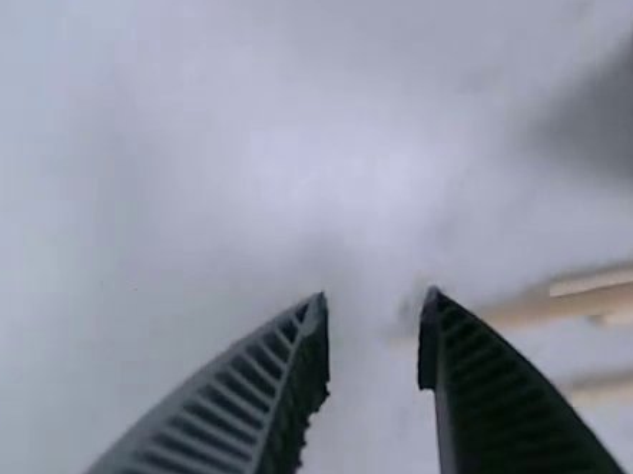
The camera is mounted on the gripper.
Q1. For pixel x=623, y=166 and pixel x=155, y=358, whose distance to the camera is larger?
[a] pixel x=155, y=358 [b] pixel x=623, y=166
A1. a

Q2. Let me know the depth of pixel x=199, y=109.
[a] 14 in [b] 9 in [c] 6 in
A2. b

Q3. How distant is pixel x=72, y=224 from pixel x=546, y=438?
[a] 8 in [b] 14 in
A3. a

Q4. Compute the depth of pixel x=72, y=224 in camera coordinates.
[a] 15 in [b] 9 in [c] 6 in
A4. b

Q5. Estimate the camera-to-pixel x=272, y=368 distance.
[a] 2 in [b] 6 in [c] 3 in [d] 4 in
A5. d

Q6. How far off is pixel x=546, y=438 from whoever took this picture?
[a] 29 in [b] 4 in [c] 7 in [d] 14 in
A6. b

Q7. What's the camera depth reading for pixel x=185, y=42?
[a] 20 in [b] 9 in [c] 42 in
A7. b

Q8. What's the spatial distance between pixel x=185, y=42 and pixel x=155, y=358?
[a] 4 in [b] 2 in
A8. a

